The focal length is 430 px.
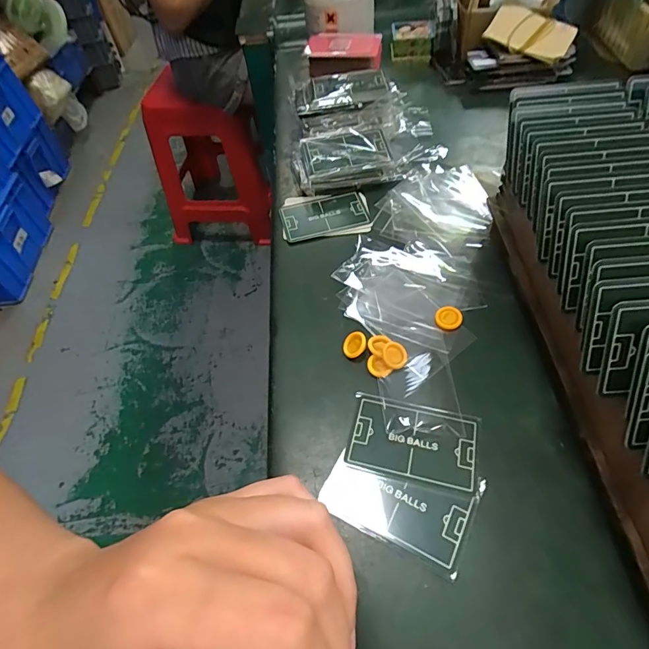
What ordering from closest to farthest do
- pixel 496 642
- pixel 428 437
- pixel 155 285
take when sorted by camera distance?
pixel 496 642 → pixel 428 437 → pixel 155 285

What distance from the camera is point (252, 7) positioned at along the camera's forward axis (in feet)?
2.461

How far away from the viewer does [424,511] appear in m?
0.260

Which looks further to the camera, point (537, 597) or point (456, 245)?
point (456, 245)

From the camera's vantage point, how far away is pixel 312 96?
473 millimetres

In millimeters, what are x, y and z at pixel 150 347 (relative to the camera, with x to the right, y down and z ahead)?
(-534, 70, 1312)

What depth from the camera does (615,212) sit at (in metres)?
0.250

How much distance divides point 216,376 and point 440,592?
3.467 feet

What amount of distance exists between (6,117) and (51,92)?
33.6 cm

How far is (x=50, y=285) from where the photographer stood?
149.7 centimetres

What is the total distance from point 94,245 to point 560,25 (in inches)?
65.40

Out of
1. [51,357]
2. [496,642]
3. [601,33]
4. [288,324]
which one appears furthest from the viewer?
[51,357]

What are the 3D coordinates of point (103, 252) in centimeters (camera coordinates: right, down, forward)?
(-84.2, -27.6, 162.8)

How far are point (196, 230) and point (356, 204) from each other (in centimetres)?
127.0

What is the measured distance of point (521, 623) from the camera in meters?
0.229

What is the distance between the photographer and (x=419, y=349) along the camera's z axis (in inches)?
12.96

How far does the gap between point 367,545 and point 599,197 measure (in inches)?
9.87

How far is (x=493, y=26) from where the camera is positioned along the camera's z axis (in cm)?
52.9

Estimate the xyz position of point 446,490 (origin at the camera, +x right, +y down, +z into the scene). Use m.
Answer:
(0.076, 0.103, 0.266)

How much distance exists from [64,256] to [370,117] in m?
1.558

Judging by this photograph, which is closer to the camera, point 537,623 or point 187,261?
point 537,623

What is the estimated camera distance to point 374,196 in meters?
0.438

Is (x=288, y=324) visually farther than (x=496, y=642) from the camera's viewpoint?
Yes
